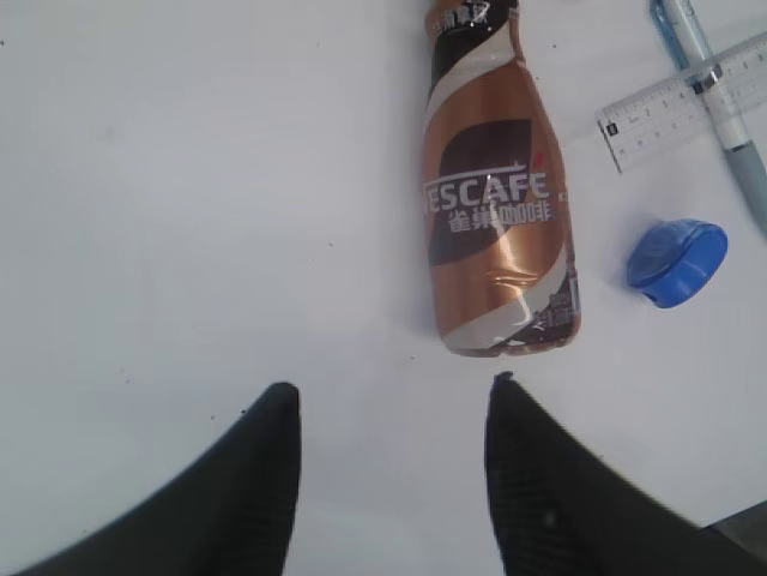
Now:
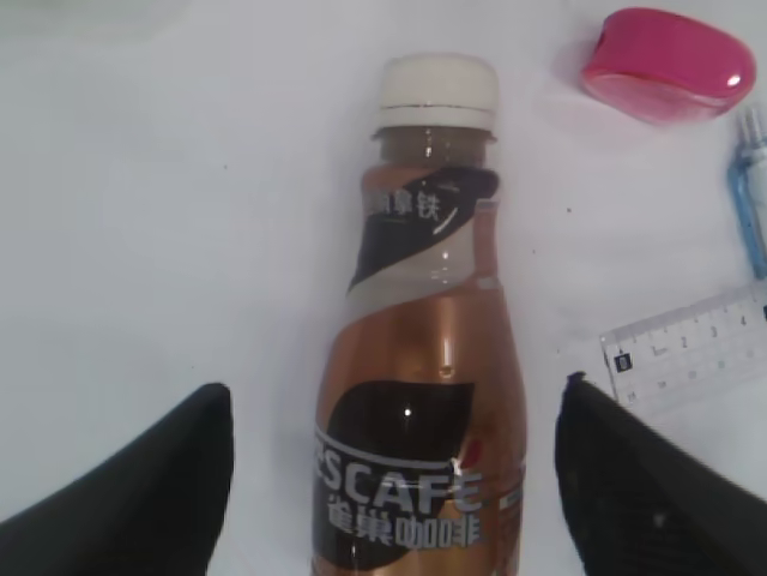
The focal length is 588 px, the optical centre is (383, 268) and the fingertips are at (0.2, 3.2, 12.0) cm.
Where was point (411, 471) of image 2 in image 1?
[503, 174]
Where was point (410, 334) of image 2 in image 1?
[485, 94]
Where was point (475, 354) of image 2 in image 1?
[526, 103]
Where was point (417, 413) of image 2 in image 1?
[501, 137]
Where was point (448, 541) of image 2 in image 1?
[533, 218]
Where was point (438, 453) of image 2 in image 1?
[517, 160]
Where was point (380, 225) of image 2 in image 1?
[449, 36]
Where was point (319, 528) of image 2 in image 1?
[435, 249]
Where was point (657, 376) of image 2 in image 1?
[635, 137]
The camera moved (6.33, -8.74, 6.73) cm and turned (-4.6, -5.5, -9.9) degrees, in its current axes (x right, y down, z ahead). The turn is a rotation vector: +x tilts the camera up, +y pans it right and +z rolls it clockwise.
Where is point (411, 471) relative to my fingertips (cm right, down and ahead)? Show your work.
Match in image 1: (503, 174)
Lens distortion: small
Without the rotation = (503, 174) rotated by (4.6, 5.5, 9.9) degrees = (585, 150)
Parallax in y = 150 - 471 = -321 px
Pixels from centre = 150 - 268 = -118 px
Depth = (focal length · move down - pixels from centre · move ahead) / parallax = (588 · (-8.74) - (-118) · 6.73) / (-321) = (-5139.12 - (-794.14)) / (-321) = -4344.98 / (-321) = 13.5 cm
Right of the camera = (x - centre x) · depth / focal length = (411 - 383) · 13.5 / 588 = 0.6 cm
Down from the camera = (y - centre y) · depth / focal length = (471 - 268) · 13.5 / 588 = 4.7 cm
From the fingertips = (right, down, depth) - fingertips = (0.6, 4.7, 13.5) - (0.2, 3.2, 12.0) = (0.4, 1.5, 1.5) cm
If I closed now, would that point be between the fingertips? no
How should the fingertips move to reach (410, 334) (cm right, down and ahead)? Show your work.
Match in image 1: (485, 94)
Lens distortion: small
Without the rotation = (485, 94) rotated by (4.6, 5.5, 9.9) degrees = (582, 63)
Parallax in y = 63 - 334 = -271 px
Pixels from centre = 63 - 268 = -205 px
Depth = (focal length · move down - pixels from centre · move ahead) / parallax = (588 · (-8.74) - (-205) · 6.73) / (-271) = (-5139.12 - (-1379.65)) / (-271) = -3759.47 / (-271) = 13.9 cm
Right of the camera = (x - centre x) · depth / focal length = (410 - 383) · 13.9 / 588 = 0.6 cm
Down from the camera = (y - centre y) · depth / focal length = (334 - 268) · 13.9 / 588 = 1.6 cm
From the fingertips = (right, down, depth) - fingertips = (0.6, 1.6, 13.9) - (0.2, 3.2, 12.0) = (0.4, -1.6, 1.9) cm
If I closed now, would that point be between the fingertips? no
